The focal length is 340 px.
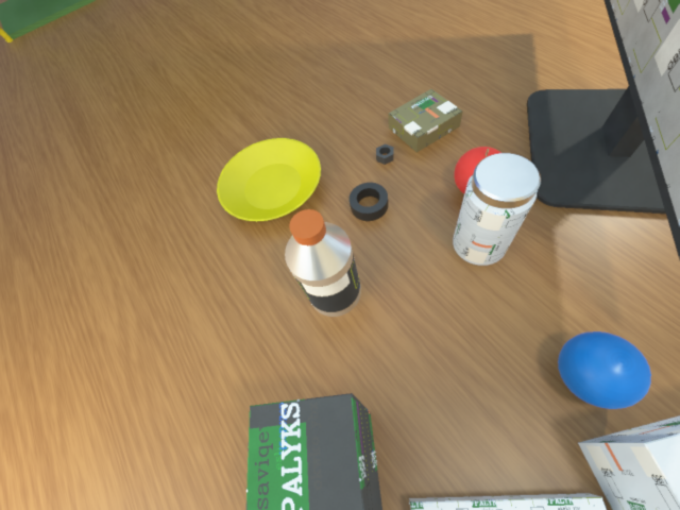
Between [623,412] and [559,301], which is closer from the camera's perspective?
[623,412]

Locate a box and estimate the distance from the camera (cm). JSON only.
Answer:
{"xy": [424, 120], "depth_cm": 50.0}

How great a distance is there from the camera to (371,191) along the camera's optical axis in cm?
47.5

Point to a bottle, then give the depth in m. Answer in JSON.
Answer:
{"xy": [323, 264], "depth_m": 0.308}

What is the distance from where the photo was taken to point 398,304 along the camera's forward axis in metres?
0.402

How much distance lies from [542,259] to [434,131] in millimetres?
233

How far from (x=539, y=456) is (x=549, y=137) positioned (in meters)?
0.402

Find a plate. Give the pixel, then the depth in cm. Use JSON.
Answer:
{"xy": [268, 180], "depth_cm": 52.5}

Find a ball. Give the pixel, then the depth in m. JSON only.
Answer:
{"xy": [605, 370], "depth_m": 0.282}

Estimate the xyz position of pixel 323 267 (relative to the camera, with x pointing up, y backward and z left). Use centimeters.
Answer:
(-1.1, -31.0, 1.5)

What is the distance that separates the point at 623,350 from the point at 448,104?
1.266 ft

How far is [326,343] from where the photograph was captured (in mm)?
392

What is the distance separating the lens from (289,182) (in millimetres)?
516

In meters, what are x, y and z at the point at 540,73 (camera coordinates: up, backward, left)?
(0.296, -0.553, -0.327)

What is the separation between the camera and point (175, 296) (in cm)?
45.4

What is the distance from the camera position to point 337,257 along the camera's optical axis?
31.3cm

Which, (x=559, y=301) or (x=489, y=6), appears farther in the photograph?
(x=489, y=6)

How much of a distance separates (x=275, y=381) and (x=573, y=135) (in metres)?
0.510

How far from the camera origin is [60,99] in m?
0.741

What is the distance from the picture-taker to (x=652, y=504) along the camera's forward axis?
9.28 inches

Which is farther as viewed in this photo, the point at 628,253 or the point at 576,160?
the point at 576,160
